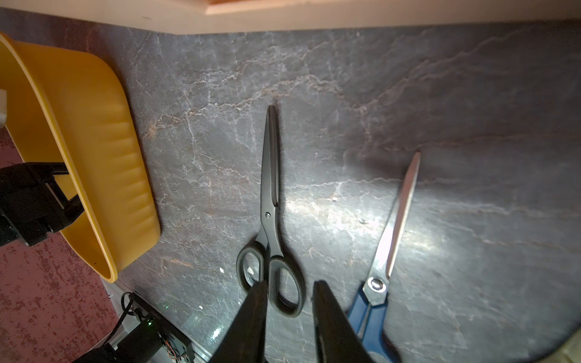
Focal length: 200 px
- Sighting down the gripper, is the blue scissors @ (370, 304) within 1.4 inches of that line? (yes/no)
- no
